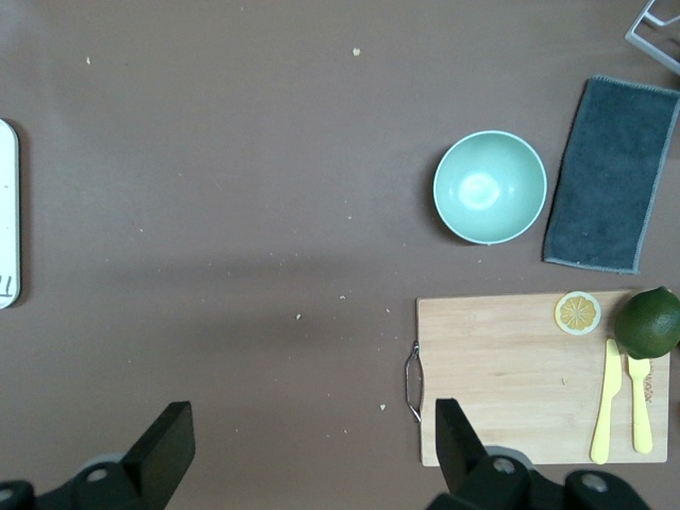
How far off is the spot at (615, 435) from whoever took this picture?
Around 54.7cm.
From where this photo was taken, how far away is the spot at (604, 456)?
Roughly 54.7cm from the viewpoint.
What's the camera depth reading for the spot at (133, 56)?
I'd estimate 54.1cm.
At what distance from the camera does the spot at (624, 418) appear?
That's 54.4cm.
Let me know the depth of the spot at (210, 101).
Looks like 54.2cm.
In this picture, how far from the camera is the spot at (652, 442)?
Roughly 54.4cm from the viewpoint.
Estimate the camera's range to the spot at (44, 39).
Around 54.5cm.
